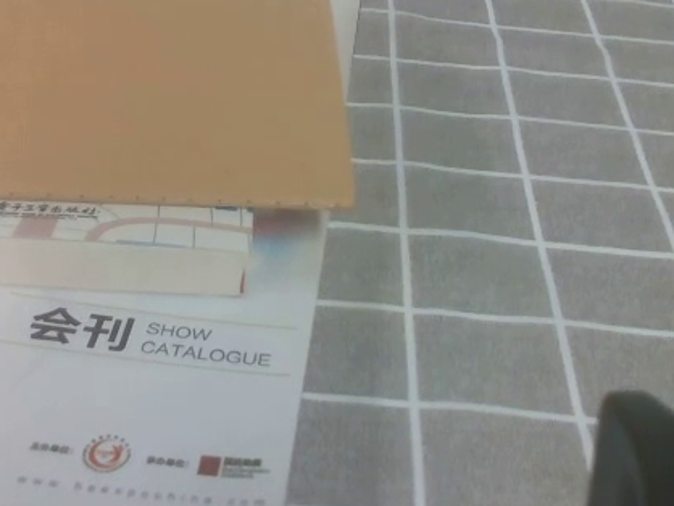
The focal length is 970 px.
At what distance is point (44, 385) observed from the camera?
0.850 feet

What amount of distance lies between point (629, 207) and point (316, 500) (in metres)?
0.17

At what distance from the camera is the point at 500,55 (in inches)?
16.95

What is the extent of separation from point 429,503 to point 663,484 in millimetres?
165

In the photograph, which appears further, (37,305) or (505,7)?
(505,7)

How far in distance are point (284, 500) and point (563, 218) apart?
0.16 metres

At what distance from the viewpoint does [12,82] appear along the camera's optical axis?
0.31 meters

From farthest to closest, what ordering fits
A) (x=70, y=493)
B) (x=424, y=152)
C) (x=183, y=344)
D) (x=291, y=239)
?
(x=424, y=152) > (x=291, y=239) > (x=183, y=344) > (x=70, y=493)

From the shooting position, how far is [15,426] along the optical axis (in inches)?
9.81

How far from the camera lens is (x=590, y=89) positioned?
0.42 m

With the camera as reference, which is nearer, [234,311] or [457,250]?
[234,311]

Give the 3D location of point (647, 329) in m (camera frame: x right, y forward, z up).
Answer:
(0.097, 0.309, -0.024)

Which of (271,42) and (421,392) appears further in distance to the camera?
(271,42)

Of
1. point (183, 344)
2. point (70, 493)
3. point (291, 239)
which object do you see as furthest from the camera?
point (291, 239)

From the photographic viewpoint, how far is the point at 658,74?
42.9cm

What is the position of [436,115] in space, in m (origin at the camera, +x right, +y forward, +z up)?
(0.039, 0.390, 0.055)

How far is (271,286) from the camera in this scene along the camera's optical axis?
0.971 ft

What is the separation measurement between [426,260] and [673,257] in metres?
0.09

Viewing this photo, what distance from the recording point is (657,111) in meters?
0.41

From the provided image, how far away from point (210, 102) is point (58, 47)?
0.185ft

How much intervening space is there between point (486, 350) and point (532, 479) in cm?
4.7

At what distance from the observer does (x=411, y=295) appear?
30.9 centimetres

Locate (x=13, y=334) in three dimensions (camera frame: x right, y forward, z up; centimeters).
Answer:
(-9.1, 27.1, -2.3)
